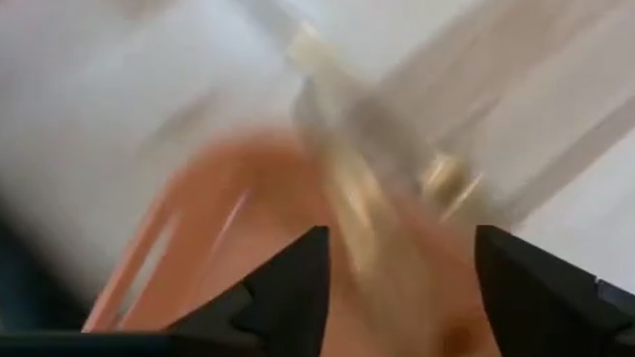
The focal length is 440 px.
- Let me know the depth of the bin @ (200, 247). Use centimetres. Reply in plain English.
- The range from the camera to the bin @ (200, 247) is 22.4 cm.
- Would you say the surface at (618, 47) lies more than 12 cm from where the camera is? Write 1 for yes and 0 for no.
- 1
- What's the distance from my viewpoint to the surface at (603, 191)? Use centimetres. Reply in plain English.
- Along the camera's viewing axis, the surface at (603, 191) is 22.9 cm out.
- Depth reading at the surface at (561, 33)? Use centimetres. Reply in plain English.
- From the lens, the surface at (561, 33) is about 21.7 cm away.
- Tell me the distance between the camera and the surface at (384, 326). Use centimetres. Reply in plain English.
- By my estimate, the surface at (384, 326) is 21.4 cm from the camera.
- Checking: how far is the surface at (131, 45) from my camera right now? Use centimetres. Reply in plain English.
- From the lens, the surface at (131, 45) is about 21.5 cm away.
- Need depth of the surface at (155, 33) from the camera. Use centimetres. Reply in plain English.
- The z-distance from the camera to the surface at (155, 33) is 21.5 cm.
